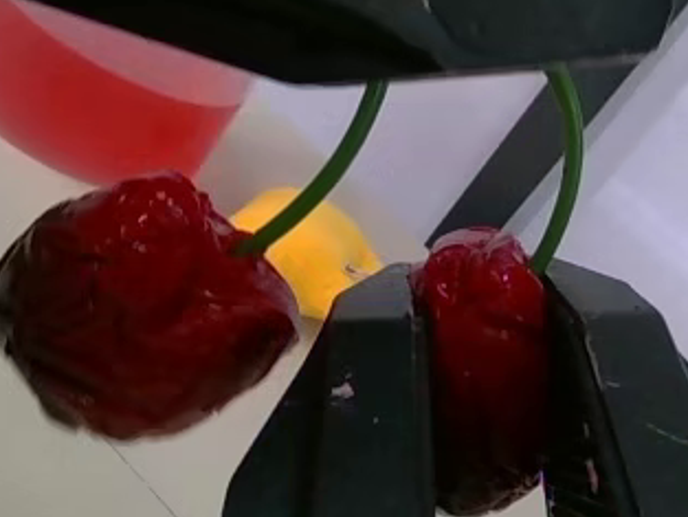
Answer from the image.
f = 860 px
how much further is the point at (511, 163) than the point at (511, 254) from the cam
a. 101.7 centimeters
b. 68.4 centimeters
b
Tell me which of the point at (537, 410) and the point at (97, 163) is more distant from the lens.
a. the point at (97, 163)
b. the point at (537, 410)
a
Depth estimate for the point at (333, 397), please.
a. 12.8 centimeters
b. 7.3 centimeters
b
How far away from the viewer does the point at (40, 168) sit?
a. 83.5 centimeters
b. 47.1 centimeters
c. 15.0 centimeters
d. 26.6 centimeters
b
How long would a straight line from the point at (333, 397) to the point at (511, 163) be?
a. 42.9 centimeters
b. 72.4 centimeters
b
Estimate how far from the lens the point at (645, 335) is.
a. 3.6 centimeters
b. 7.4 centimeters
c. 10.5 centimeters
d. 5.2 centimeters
b
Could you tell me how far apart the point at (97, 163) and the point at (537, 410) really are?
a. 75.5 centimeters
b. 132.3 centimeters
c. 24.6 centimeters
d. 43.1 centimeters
d
